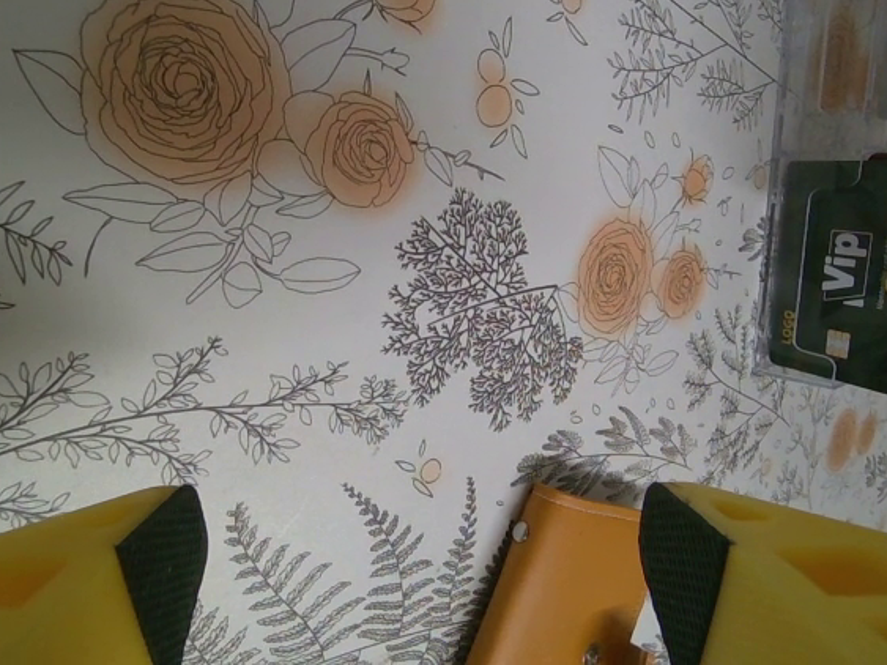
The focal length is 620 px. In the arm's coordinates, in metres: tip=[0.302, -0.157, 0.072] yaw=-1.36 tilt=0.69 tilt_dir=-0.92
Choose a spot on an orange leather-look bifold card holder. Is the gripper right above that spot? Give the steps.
Orange leather-look bifold card holder: at (571, 590)
Spot straight below the gripper: (266, 403)
Error right in the image ≈ 0.095 m
Error up in the image ≈ -0.084 m
Image right, in the arm's axes = (cos(yaw), sin(yaw)) = (cos(-1.36), sin(-1.36)) = (0.209, -0.978)
Image up, in the arm's axes = (-sin(yaw), cos(yaw)) = (0.978, 0.209)
Move = error right × image right + error up × image up = 0.095 × (0.209, -0.978) + (-0.084) × (0.978, 0.209) = (-0.062, -0.110) m
Target = tip + move = (0.302, -0.157) + (-0.062, -0.110) = (0.240, -0.267) m
Length of the move = √((-0.062)² + (-0.110)²) = 0.126 m
Lined up (within 0.02 m)? 0.126 ≥ 0.02, so no
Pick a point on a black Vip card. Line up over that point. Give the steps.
Black Vip card: at (837, 326)
Spot straight below the gripper: (266, 403)
Error right in the image ≈ 0.235 m
Error up in the image ≈ -0.014 m (measured in the arm's xy plane; from this camera angle, the point appears above the landing spot)
Image right, in the arm's axes = (cos(yaw), sin(yaw)) = (cos(-1.36), sin(-1.36)) = (0.209, -0.978)
Image up, in the arm's axes = (-sin(yaw), cos(yaw)) = (0.978, 0.209)
Move = error right × image right + error up × image up = 0.235 × (0.209, -0.978) + (-0.014) × (0.978, 0.209) = (0.035, -0.233) m
Target = tip + move = (0.302, -0.157) + (0.035, -0.233) = (0.337, -0.390) m
Length of the move = √(0.035² + (-0.233)²) = 0.236 m
Already lined up (within 0.02 m)? 0.236 ≥ 0.02, so no
